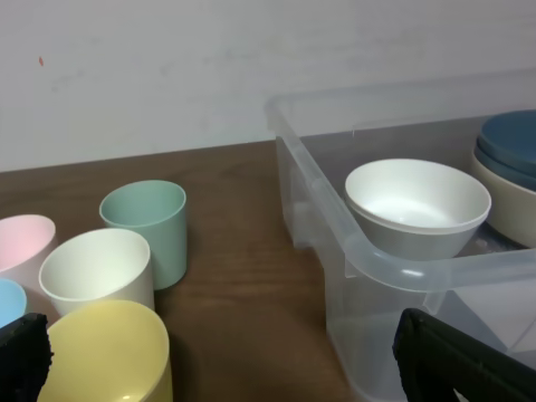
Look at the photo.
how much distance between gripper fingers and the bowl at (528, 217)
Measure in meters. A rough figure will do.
My estimate: 0.33 m.
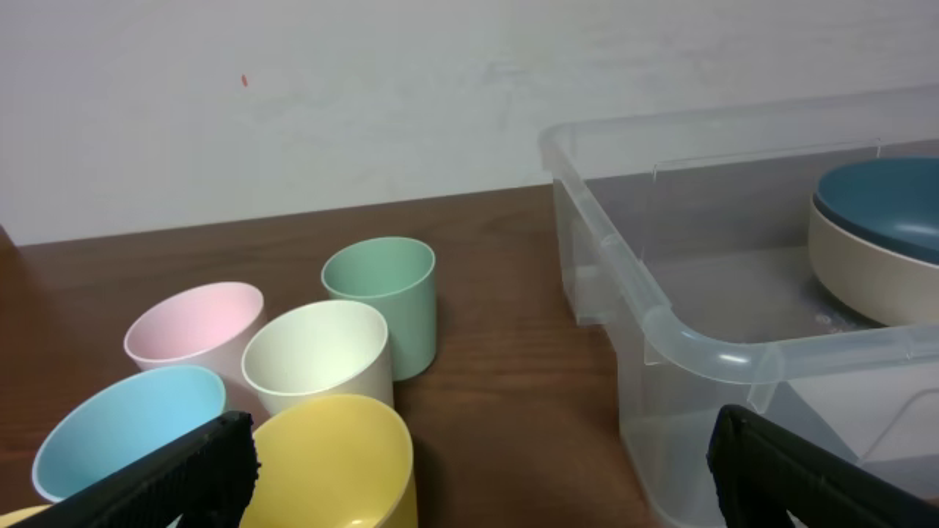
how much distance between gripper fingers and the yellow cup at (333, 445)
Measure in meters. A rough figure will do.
My estimate: 0.16 m.
